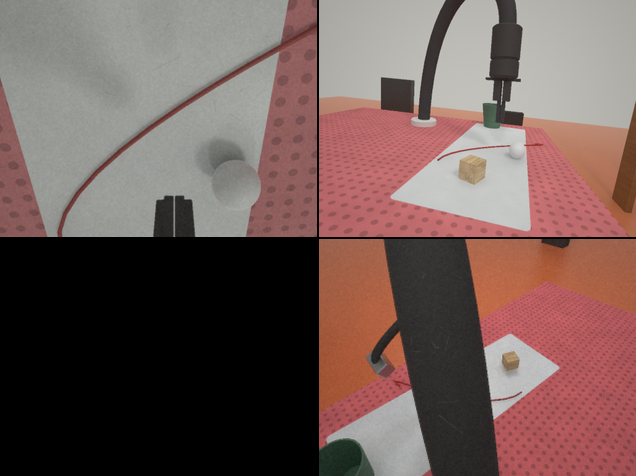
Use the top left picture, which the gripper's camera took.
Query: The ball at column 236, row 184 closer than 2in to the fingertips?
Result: no
